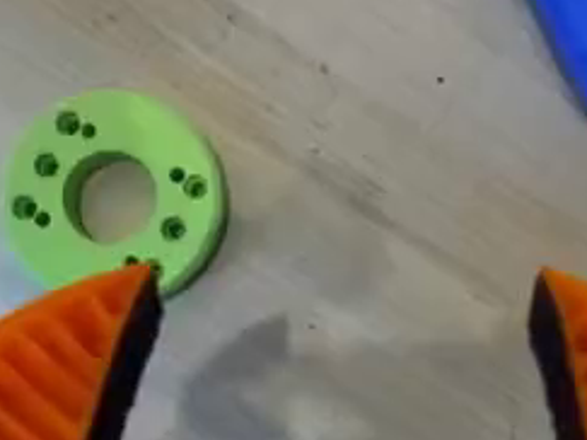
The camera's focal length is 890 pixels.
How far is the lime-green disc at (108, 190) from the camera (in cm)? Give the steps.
Actual span: about 9.0 cm
Edges: (4, 184), (226, 198)
Span in the image = sqrt((226 - 4)^2 + (198 - 184)^2) = 222 px
Depth = focal length * actual span / span in the image = 890 * 9.0 / 222 = 36.1 cm
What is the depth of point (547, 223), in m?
0.377
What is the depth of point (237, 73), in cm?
38.1
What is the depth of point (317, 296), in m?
0.374
